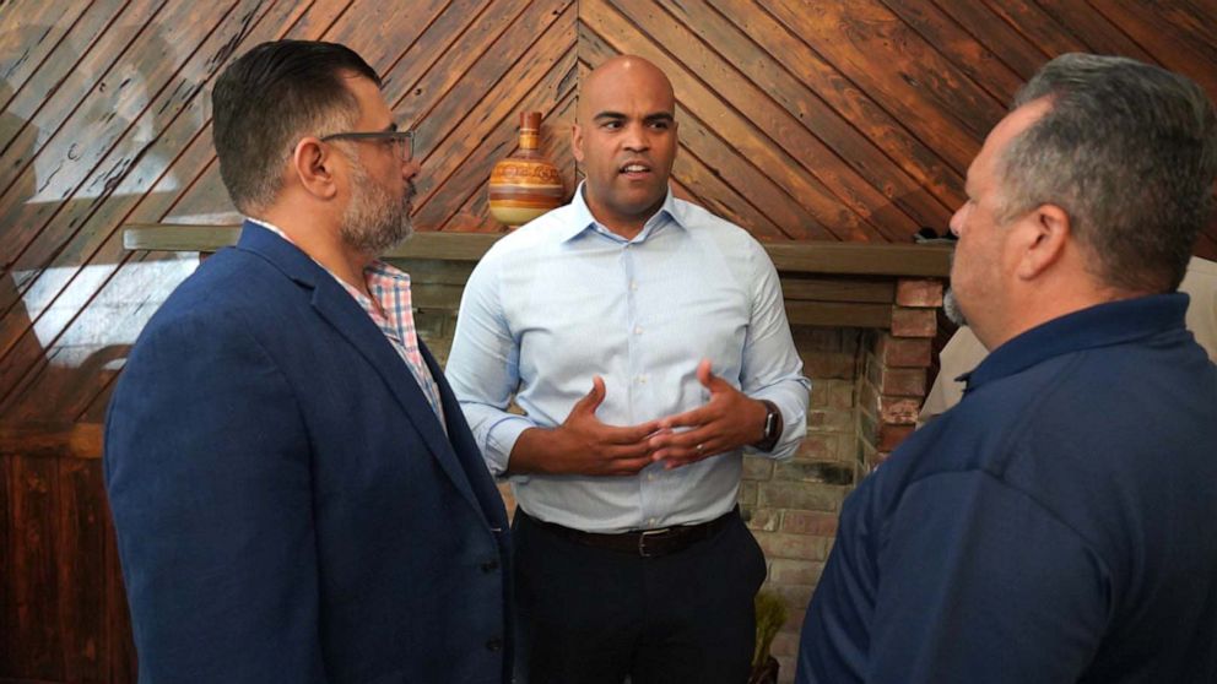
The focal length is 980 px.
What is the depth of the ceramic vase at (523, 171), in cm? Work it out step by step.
Opposite edges: (527, 112), (527, 222)
Real size ~ 32.1 cm
Size in pixels = 222 - 112 = 110 px
Depth = focal length * real size / size in pixels = 980 * 32.1 / 110 = 286.0 cm
